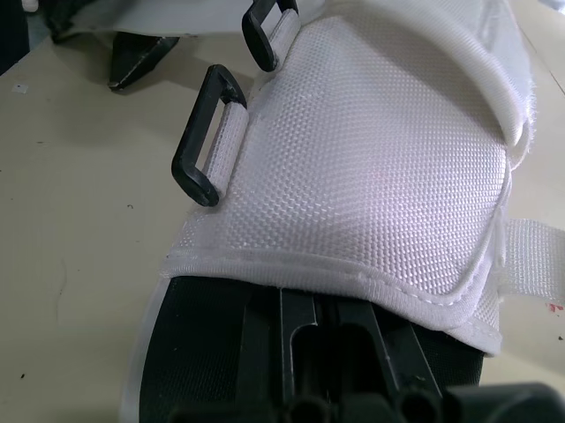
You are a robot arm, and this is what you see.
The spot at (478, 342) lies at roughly 0.081 metres from the camera.
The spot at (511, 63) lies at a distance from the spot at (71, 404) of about 0.139 metres.
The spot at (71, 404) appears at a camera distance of 0.073 metres.
